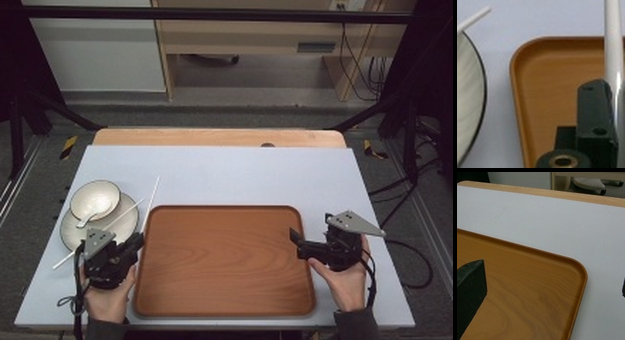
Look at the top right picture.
Input: How much more distant from the viewpoint is the spot at x=532, y=143 than the spot at x=622, y=108?
Output: 0.103 m
Input: please estimate depth for the spot at x=549, y=8
Output: 0.297 m
Input: distance from camera to the spot at x=533, y=8?
Output: 0.293 m
Input: What's the distance from my viewpoint to the spot at x=494, y=29?
Output: 0.269 m
Input: Identify the one closer to the camera: the spot at x=546, y=46 or the spot at x=480, y=0.
Output: The spot at x=546, y=46
